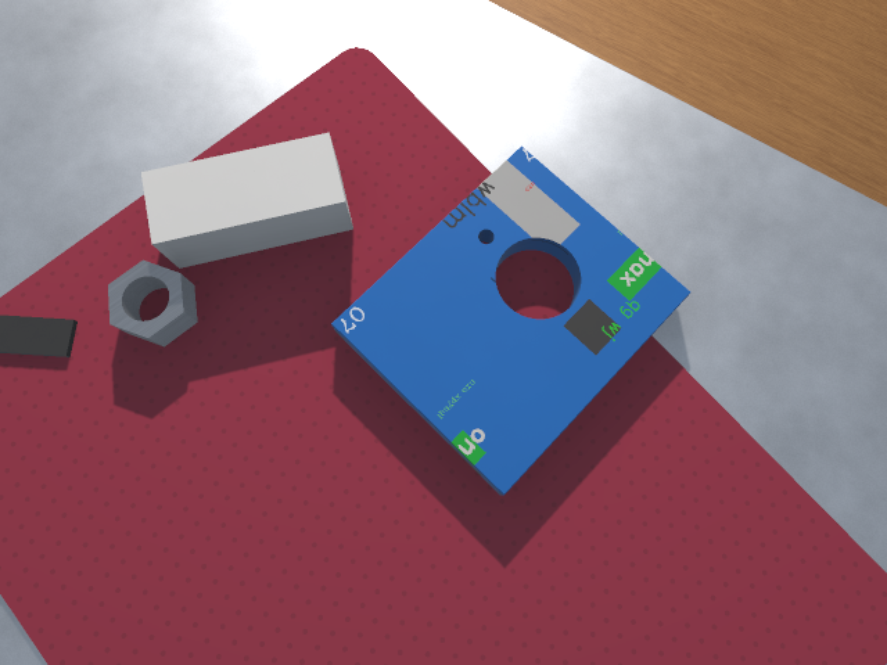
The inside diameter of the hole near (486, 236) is 0.01 metres.
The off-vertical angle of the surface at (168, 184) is 90 deg.
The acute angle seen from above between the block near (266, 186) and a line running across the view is 14 deg.
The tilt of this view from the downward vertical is 14 deg.
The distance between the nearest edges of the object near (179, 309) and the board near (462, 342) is 0.08 metres.
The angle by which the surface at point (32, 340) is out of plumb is 90 deg.
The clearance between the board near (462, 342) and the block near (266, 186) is 0.04 metres.
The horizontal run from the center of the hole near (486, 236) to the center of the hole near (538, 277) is 0.04 metres.
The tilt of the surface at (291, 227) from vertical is 0 deg.
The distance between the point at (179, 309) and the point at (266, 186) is 0.08 metres.
